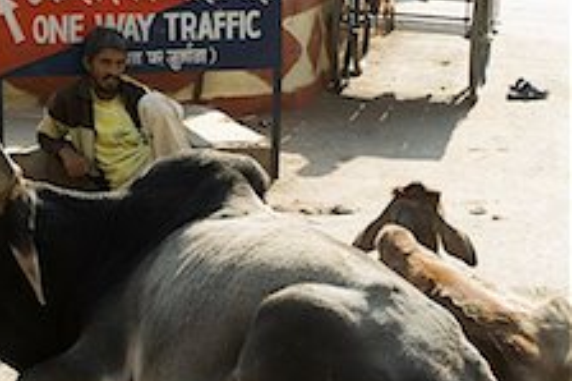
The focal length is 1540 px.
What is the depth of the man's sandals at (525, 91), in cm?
1047.7
